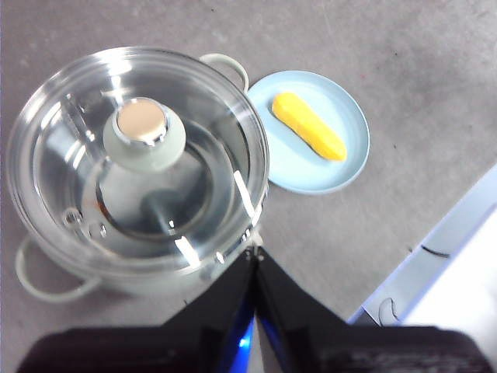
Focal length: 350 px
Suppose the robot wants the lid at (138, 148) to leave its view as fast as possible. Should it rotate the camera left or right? Right.
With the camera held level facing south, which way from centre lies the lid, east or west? East.
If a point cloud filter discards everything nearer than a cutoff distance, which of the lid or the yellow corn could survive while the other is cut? The yellow corn.
